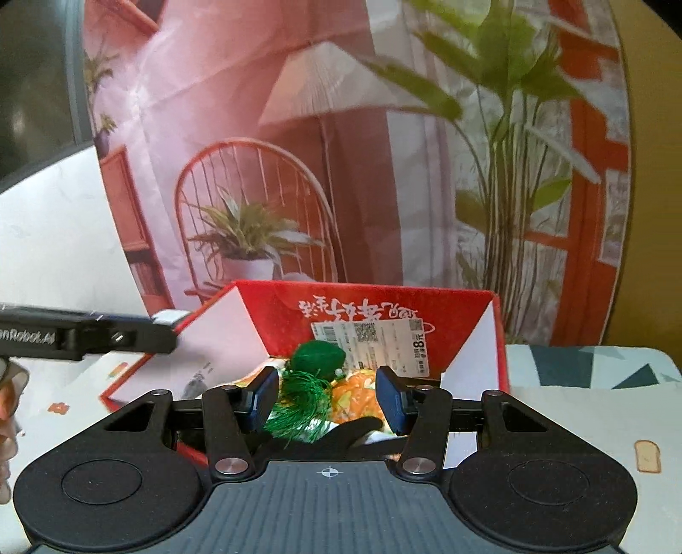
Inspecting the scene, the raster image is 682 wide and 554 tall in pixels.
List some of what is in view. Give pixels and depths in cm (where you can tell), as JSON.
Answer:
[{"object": "green fringed tassel", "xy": [318, 360], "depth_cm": 32.4}, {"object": "white shipping label", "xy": [371, 345], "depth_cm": 35.4}, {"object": "pale patterned cloth", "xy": [597, 409]}, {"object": "lamp", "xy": [323, 82], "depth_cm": 42.5}]

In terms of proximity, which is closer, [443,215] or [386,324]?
[386,324]

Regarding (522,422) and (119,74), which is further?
(119,74)

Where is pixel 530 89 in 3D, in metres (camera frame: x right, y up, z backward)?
(0.288, 0.292, -0.304)

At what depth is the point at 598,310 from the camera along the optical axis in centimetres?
39.6

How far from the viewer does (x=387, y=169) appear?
1.527 feet

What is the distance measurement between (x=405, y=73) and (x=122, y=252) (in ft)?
3.187

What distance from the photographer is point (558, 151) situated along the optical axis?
1.083 feet

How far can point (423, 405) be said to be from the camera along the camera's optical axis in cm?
8.2

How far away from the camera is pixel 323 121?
1.517 feet

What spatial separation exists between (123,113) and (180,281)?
504 mm

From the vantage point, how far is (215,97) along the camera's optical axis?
0.505 meters

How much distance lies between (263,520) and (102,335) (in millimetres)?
189

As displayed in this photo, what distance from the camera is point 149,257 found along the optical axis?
0.826 meters

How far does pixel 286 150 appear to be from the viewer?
0.514 metres

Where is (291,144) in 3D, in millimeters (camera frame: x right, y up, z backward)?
(-59, 265, -504)

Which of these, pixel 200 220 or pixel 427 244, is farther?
pixel 200 220

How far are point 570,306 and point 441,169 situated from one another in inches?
12.48
